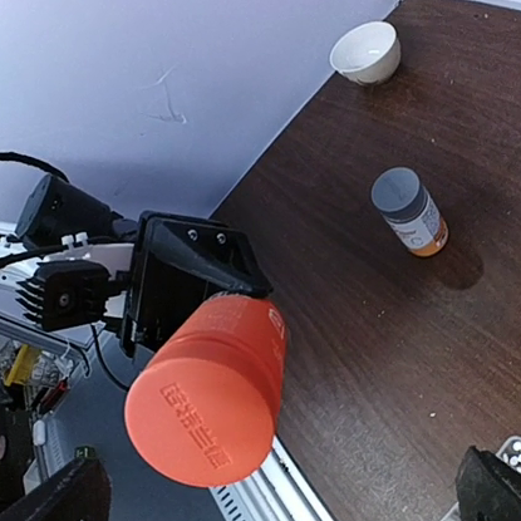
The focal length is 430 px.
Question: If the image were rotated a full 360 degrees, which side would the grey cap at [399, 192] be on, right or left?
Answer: Right

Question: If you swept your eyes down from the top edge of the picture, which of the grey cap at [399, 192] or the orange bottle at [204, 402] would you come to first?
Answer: The grey cap

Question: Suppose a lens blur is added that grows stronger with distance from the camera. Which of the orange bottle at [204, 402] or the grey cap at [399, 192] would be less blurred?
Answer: The orange bottle

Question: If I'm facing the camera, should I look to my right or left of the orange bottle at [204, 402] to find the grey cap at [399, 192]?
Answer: Left

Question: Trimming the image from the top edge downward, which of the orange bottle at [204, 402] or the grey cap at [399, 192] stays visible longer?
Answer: The orange bottle

